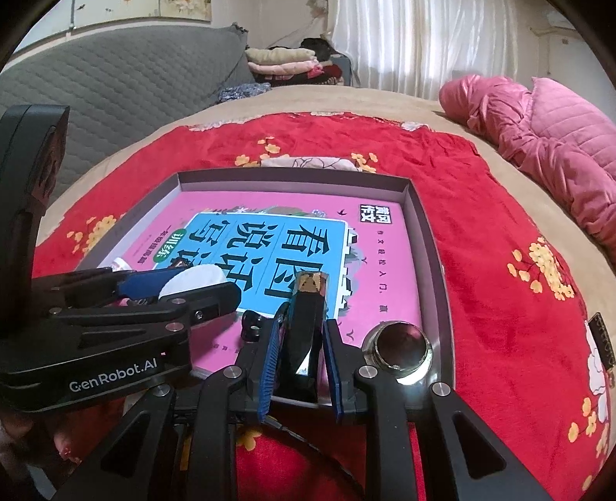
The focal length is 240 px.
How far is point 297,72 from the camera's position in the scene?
1.39 metres

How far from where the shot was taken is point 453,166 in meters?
0.34

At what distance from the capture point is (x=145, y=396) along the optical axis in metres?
0.06

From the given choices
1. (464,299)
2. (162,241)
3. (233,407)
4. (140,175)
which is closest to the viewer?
(233,407)

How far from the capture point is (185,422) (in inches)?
2.24

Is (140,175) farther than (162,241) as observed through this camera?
Yes

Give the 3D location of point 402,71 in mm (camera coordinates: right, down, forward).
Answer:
(999, -1903, 1868)

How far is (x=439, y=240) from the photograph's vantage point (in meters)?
0.21

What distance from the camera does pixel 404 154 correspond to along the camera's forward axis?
14.85 inches

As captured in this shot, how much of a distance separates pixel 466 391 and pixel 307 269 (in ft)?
0.48

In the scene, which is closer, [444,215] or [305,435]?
[305,435]

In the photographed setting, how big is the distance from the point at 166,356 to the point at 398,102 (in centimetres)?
121.4

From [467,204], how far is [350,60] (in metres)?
2.57

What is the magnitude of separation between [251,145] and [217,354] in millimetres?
342

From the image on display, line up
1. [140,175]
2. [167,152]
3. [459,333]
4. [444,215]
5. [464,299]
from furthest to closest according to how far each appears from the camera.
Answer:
[167,152], [140,175], [444,215], [464,299], [459,333]

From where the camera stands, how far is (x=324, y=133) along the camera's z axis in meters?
0.42

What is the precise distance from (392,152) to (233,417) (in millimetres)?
426

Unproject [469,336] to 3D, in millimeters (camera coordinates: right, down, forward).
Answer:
(118, 60, 137)

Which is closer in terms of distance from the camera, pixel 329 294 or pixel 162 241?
pixel 329 294

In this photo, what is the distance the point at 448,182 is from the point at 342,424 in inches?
13.36

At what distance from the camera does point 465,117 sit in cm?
64.9

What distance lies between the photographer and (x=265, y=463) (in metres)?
0.09

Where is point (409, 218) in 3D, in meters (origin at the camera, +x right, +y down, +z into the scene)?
(0.099, -0.032, 0.220)
